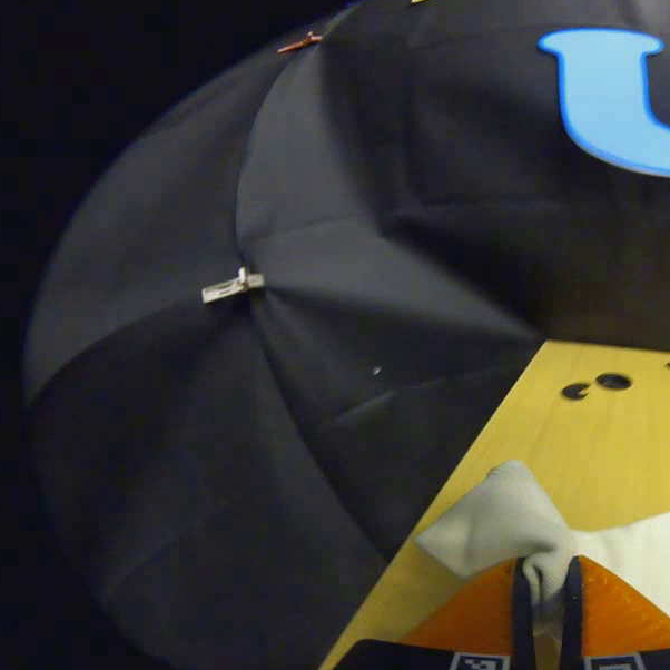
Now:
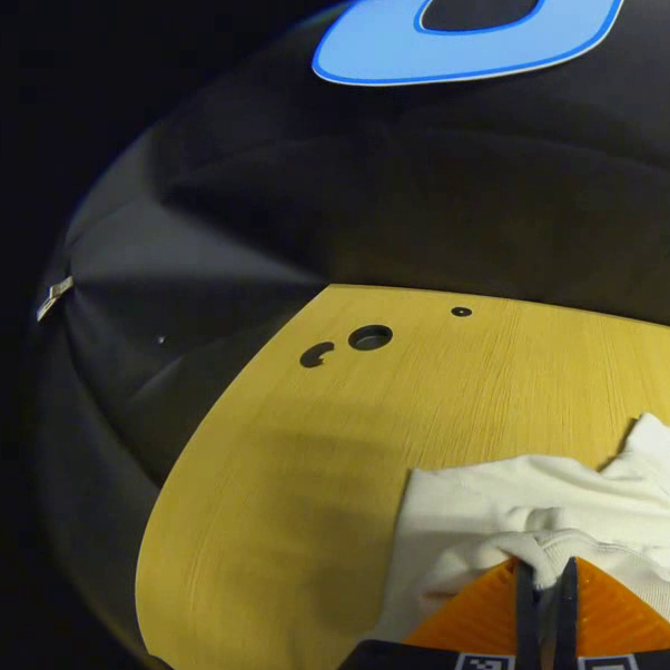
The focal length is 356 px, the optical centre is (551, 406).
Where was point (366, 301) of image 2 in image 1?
[591, 354]
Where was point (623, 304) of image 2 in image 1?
out of view
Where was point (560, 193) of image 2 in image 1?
out of view
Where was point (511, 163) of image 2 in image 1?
out of view
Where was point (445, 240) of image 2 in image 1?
[669, 307]
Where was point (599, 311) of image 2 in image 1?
out of view
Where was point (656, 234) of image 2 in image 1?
out of view
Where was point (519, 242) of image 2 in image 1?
out of view
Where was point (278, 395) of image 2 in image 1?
[552, 418]
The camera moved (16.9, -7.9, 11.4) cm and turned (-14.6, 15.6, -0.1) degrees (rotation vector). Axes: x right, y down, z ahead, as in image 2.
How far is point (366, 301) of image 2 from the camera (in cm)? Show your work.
In image 1: (591, 354)
Lens distortion: too large to triangulate
Depth by eye ≈ 43.1 cm
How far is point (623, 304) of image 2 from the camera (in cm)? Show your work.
In image 1: out of view, so can't triangulate
Depth by eye ≈ 46.1 cm
